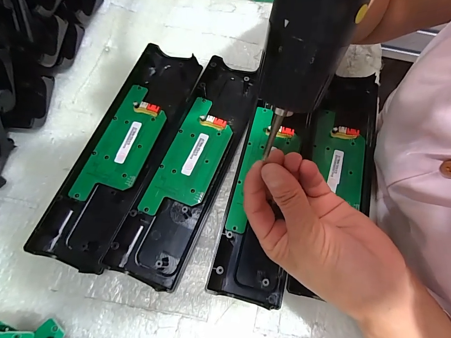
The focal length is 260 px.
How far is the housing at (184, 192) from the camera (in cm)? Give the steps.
Opposite edges: (244, 71), (139, 281)
Actual size ≈ 24.6 cm
Size in pixels = √((244 − 139)² + (281 − 71)²) = 235 px
Depth = focal length × actual size ÷ size in pixels = 260 × 24.6 ÷ 235 = 27.2 cm
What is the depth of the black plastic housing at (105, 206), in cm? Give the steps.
Opposite edges: (168, 55), (62, 261)
Actual size ≈ 24.6 cm
Size in pixels = √((168 − 62)² + (261 − 55)²) = 232 px
Depth = focal length × actual size ÷ size in pixels = 260 × 24.6 ÷ 232 = 27.6 cm
